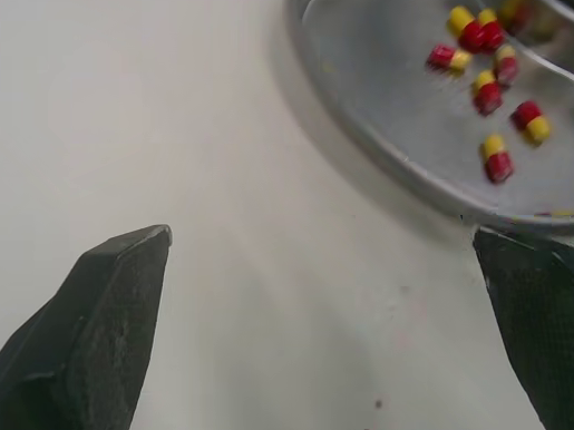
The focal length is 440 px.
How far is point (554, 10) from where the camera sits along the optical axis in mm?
185

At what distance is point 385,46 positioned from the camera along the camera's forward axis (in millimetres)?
191

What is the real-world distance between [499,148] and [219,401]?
0.137m

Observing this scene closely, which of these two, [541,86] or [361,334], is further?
[541,86]

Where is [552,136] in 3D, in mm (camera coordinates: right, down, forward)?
(108, -32, 177)

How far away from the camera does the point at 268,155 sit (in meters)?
0.168

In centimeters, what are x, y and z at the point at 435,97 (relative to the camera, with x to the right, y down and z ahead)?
(6.2, -4.9, 18.0)

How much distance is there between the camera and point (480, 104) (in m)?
0.184

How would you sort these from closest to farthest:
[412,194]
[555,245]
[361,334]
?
1. [555,245]
2. [361,334]
3. [412,194]

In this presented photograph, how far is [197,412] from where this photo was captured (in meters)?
0.127

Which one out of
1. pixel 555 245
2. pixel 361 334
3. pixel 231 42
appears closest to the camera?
pixel 555 245

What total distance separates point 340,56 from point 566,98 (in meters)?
0.096

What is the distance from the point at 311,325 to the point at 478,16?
163 millimetres

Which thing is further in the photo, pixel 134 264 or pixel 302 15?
pixel 302 15

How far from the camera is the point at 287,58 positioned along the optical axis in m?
0.192

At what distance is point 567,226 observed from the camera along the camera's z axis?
148 millimetres

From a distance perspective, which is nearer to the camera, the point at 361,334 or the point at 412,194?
the point at 361,334

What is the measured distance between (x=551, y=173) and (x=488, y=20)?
7.8cm

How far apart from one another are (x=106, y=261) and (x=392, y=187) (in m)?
0.118

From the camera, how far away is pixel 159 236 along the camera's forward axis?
0.094m

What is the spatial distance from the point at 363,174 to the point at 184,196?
2.68 inches

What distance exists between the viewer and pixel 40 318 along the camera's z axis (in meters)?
0.063

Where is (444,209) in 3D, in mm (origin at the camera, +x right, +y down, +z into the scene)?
(59, -2, 163)
